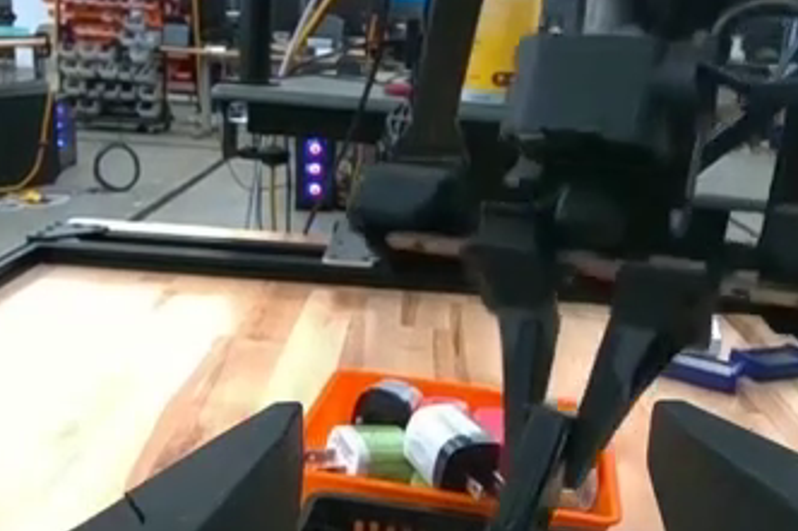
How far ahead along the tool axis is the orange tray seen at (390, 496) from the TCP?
About 18.4 centimeters.

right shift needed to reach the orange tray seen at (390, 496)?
No.

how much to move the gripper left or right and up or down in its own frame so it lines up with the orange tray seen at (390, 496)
Left 1.9 centimeters; down 13.8 centimeters.

